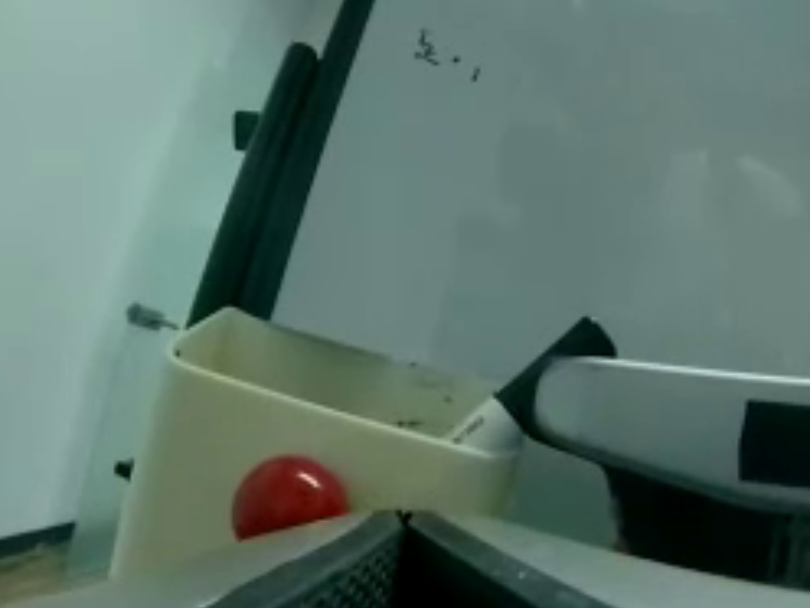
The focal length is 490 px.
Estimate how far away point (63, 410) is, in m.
1.69
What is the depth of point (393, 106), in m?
0.29
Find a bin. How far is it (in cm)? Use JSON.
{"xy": [305, 416], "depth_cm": 13.8}
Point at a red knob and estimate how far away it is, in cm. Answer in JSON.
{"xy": [289, 501], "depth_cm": 11.8}
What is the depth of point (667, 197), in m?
0.27
